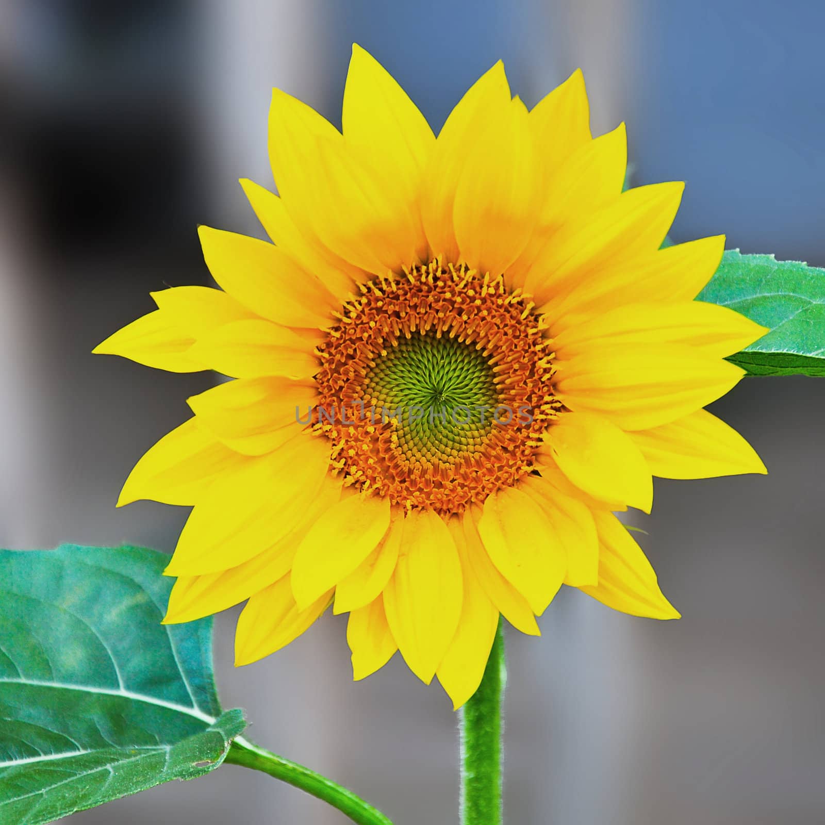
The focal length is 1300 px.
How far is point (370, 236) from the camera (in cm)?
28.6
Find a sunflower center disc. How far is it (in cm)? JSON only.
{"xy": [435, 388], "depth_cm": 31.7}
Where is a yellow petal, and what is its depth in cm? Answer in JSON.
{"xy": [659, 329], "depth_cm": 27.0}
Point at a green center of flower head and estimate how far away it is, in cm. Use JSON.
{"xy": [435, 396], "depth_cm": 31.6}
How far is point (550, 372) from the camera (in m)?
0.299
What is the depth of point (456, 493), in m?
0.298
